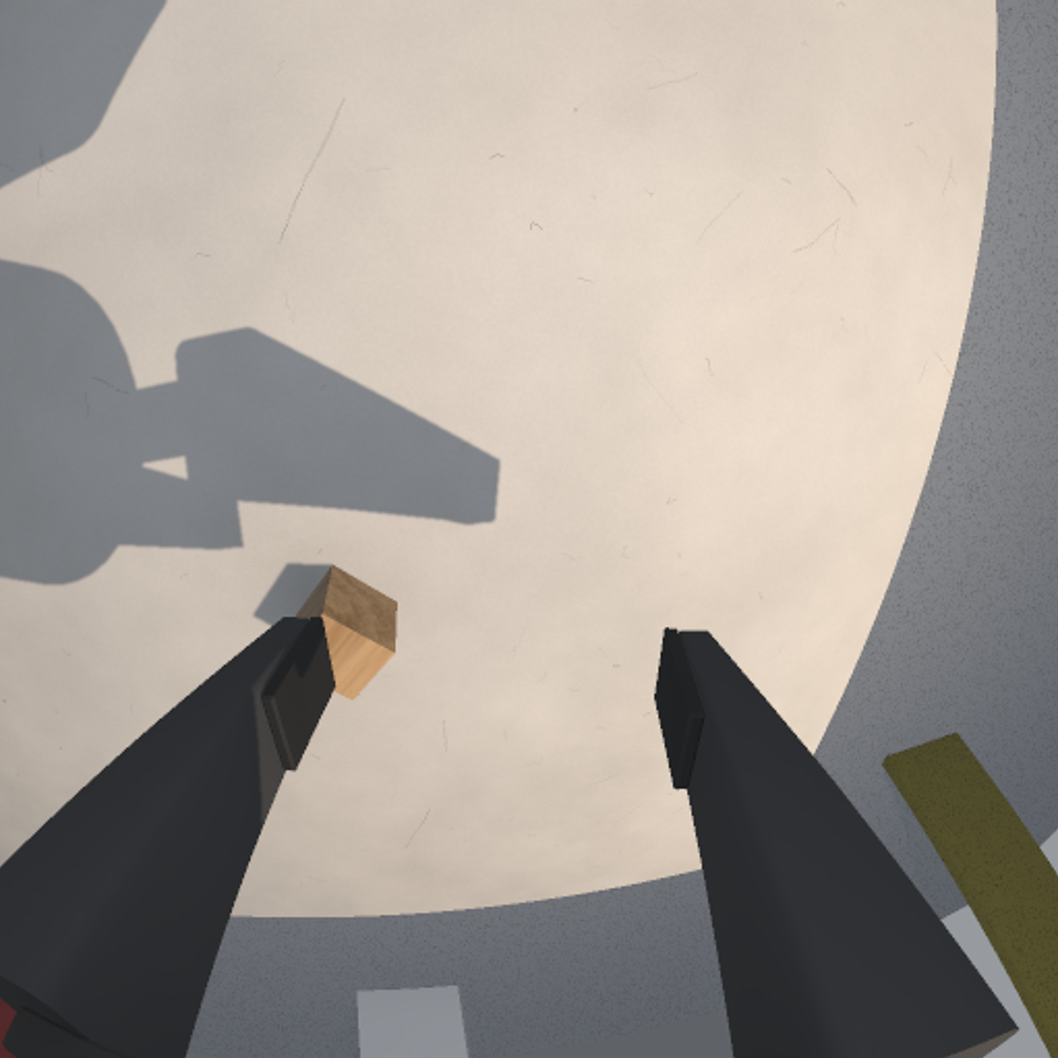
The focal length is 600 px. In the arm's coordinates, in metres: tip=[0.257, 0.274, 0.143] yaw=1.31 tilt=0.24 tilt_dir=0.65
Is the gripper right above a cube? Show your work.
Cube: pixel (353, 628)
Going straight down, the gripper lands at: (469, 515)
Error right in the picture ≈ -0.031 m
Error up in the picture ≈ -0.018 m
Picture right, in the arm's axes = (cos(yaw), sin(yaw)) = (cos(1.31), sin(1.31)) = (0.258, 0.966)
Picture up, in the arm's axes = (-sin(yaw), cos(yaw)) = (-0.966, 0.258)
Move = error right × picture right + error up × picture up = -0.031 × (0.258, 0.966) + (-0.018) × (-0.966, 0.258) = (0.009, -0.035) m
Target = tip + move = (0.257, 0.274) + (0.009, -0.035) = (0.266, 0.239) m
Distance to move = √(0.009² + (-0.035)²) = 0.036 m
Lined up (within 0.02 m)? 0.036 ≥ 0.02, so no
